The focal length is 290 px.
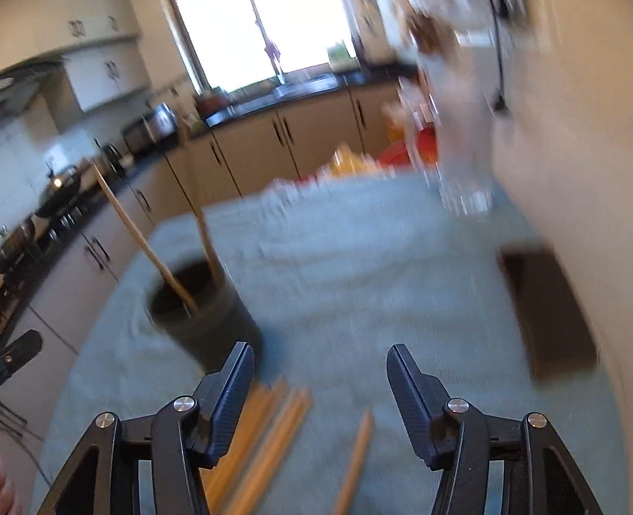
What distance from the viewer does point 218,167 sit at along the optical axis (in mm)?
1488

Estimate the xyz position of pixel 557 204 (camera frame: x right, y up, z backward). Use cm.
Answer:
(41.5, 10.0, -35.5)

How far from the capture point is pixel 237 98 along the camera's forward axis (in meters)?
1.717

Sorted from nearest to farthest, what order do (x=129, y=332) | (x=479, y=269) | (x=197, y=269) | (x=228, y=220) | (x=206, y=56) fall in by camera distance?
(x=197, y=269) → (x=479, y=269) → (x=129, y=332) → (x=228, y=220) → (x=206, y=56)

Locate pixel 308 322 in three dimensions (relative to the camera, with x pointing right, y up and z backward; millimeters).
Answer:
(-8, -67, -289)

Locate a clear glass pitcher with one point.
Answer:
[459, 177]

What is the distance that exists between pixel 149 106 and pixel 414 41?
194.1 cm

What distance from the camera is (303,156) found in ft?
4.671

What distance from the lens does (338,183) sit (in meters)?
0.507

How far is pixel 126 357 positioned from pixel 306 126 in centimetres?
129.0

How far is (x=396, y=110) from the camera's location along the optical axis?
3.429ft

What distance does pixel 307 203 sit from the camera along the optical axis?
18.78 inches

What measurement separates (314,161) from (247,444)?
4.621 feet

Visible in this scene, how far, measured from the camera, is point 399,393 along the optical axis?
95 millimetres

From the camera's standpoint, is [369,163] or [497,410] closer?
[497,410]

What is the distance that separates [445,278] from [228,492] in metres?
0.294

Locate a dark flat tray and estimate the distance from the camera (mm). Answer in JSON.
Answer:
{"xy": [547, 306], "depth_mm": 206}

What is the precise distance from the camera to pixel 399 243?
0.343m

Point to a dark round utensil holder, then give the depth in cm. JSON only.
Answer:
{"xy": [199, 311], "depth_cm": 20.1}

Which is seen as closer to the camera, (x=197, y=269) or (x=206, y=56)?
(x=197, y=269)
